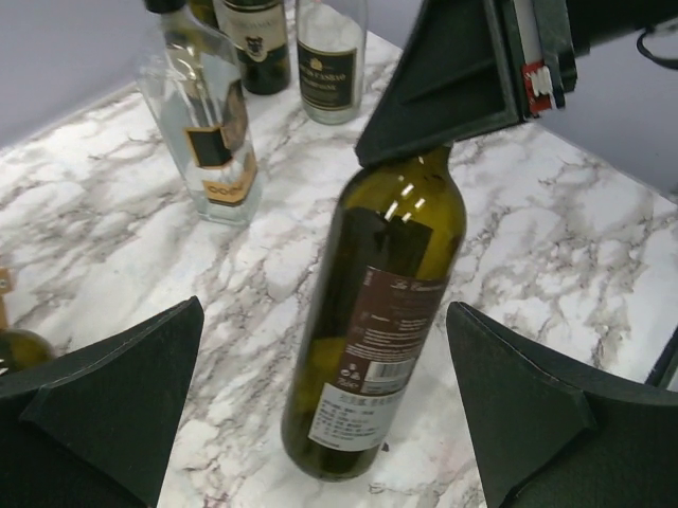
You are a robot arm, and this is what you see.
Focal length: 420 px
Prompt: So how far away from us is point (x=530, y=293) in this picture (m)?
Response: It's 0.433 m away.

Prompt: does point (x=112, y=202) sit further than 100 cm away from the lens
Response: No.

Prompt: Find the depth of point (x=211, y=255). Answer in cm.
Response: 44.6 cm or so.

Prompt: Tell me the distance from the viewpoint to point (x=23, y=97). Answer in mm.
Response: It's 514 mm away.

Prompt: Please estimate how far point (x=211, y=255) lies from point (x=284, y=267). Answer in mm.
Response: approx 81 mm

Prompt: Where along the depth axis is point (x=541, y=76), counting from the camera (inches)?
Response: It's about 6.2 in away.

